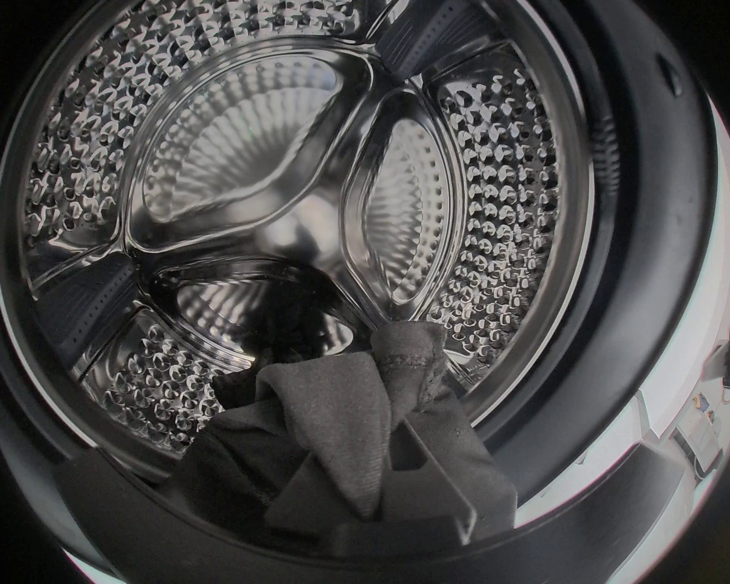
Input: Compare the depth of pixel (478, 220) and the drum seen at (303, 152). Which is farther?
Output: Pixel (478, 220) is deeper.
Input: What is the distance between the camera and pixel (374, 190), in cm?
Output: 23.1 cm, roughly.
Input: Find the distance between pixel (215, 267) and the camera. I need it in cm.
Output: I'd estimate 21.3 cm.
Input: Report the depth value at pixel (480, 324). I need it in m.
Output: It's about 0.271 m away.
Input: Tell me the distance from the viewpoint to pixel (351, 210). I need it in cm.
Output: Around 22.4 cm.
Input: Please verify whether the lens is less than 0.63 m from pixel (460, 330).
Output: Yes.
